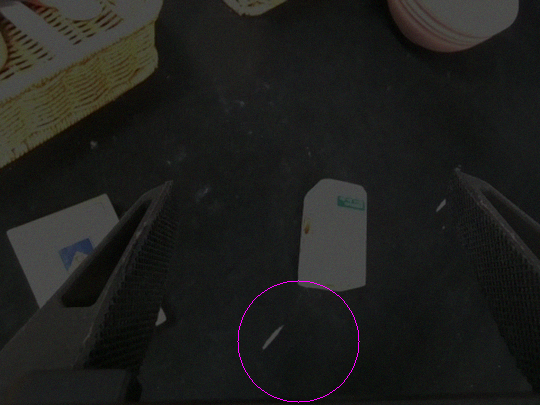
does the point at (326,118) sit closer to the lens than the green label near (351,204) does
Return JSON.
{"estimate": false}
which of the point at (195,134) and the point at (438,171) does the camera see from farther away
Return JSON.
{"estimate": "point at (438,171)"}
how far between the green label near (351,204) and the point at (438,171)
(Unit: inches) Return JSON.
{"estimate_in": 5.8}
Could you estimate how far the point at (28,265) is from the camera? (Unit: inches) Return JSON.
{"estimate_in": 9.0}
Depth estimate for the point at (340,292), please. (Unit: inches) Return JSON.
{"estimate_in": 11.8}
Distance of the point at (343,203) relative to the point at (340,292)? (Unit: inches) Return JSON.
{"estimate_in": 3.0}
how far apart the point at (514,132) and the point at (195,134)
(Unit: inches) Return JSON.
{"estimate_in": 14.8}
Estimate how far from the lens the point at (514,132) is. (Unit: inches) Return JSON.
{"estimate_in": 16.7}
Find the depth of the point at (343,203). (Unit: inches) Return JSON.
{"estimate_in": 11.1}
